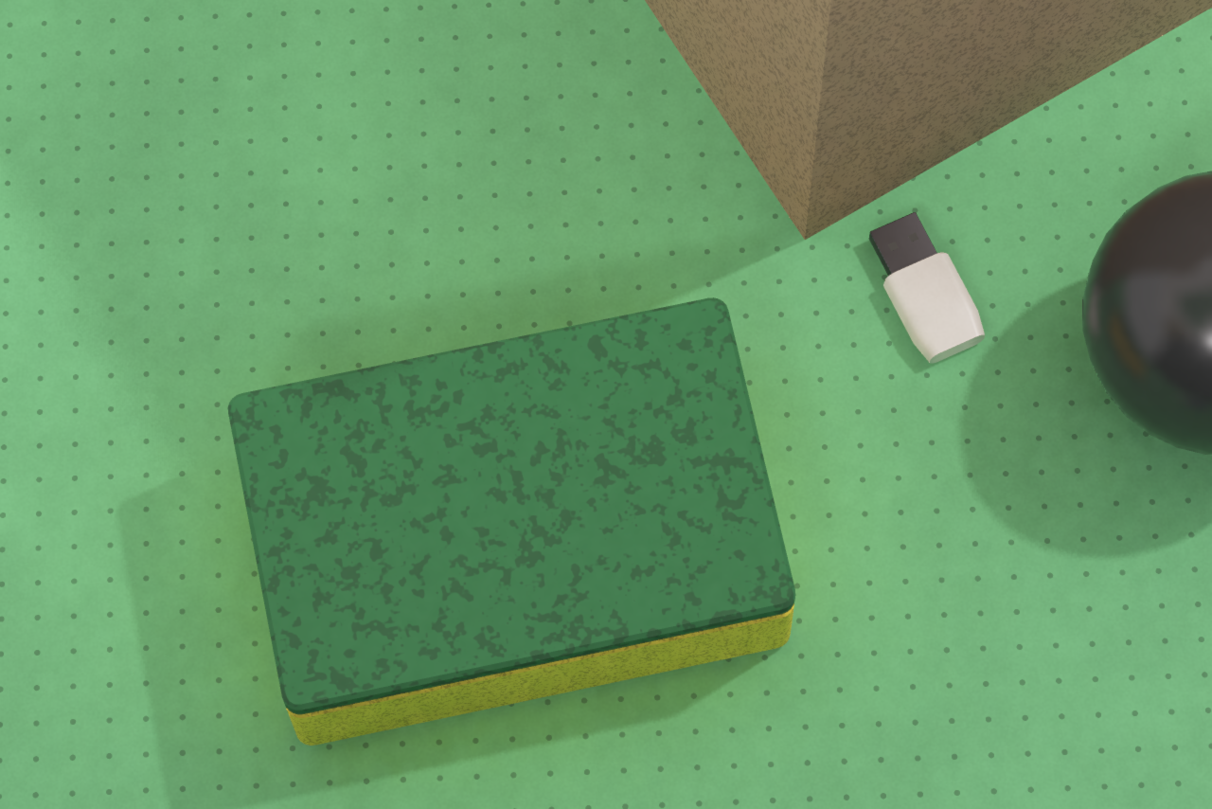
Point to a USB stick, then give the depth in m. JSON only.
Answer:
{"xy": [926, 290], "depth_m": 0.844}

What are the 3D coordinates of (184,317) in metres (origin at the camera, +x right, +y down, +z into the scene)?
(-0.099, -0.020, 0.852)

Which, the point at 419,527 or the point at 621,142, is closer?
the point at 419,527

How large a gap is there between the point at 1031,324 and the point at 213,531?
0.20m

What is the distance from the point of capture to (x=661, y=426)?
0.81 m

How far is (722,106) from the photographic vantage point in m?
0.86

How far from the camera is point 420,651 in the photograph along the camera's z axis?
789 mm

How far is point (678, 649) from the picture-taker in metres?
0.81

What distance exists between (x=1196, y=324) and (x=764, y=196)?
0.396 ft

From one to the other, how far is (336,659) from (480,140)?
0.14m

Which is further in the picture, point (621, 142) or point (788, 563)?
point (621, 142)

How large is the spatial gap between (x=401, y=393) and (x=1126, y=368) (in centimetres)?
16.0

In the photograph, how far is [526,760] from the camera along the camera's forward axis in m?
0.82

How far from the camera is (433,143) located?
2.839 ft

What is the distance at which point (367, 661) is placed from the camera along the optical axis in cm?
78.8

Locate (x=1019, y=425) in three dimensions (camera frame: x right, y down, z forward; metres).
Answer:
(0.095, 0.005, 0.841)

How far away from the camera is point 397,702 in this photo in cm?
79.7
